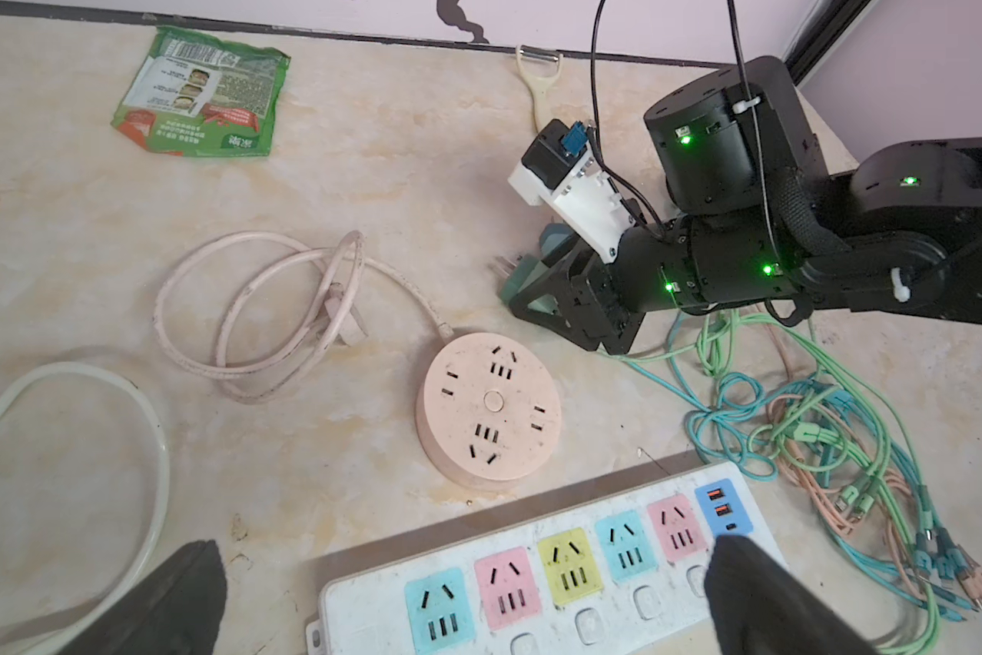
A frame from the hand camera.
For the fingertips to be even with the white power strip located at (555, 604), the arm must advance 12.6 cm.
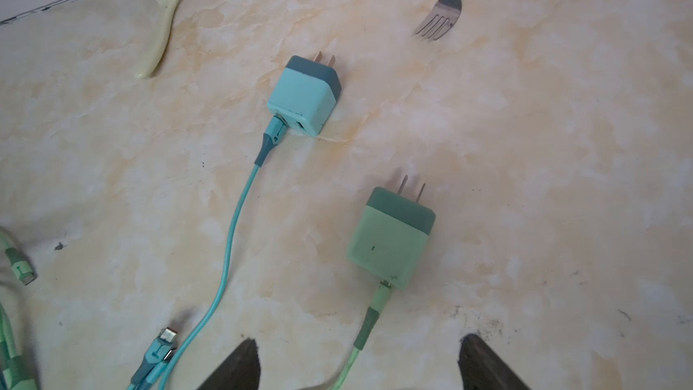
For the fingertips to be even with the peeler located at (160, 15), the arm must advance 28.2 cm.
